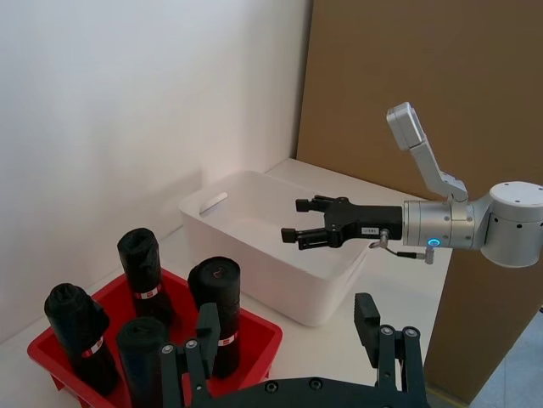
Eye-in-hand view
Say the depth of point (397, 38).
Somewhere near 746 mm.
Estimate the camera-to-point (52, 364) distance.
I'd estimate 355 mm.
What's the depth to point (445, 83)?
732 mm or so.
